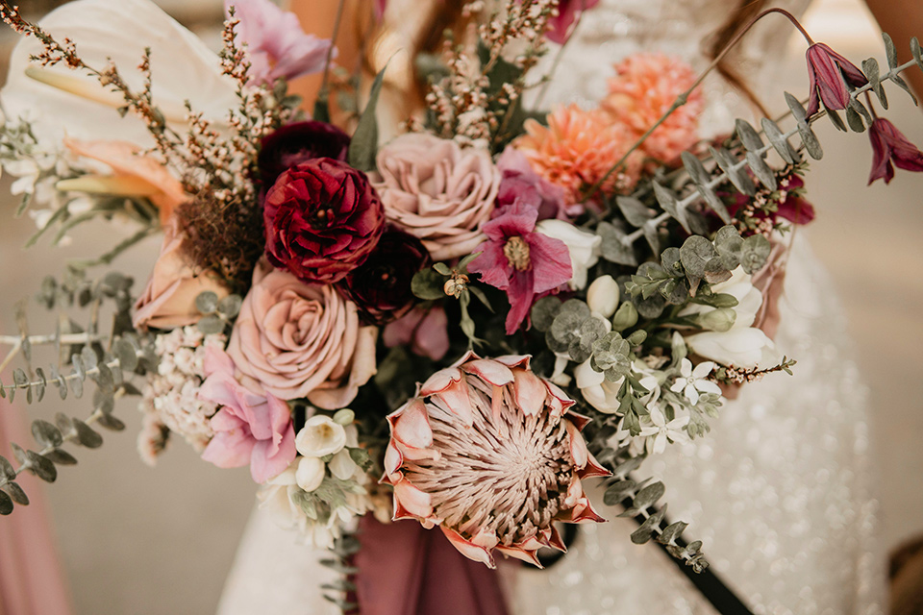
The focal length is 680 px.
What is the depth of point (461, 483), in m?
0.325
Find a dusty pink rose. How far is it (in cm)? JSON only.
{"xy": [301, 340], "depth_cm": 36.4}
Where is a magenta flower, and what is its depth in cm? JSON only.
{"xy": [245, 423], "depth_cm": 35.9}
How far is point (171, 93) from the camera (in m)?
0.411
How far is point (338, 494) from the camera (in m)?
0.357
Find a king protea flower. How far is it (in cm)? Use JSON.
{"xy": [490, 459], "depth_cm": 32.3}
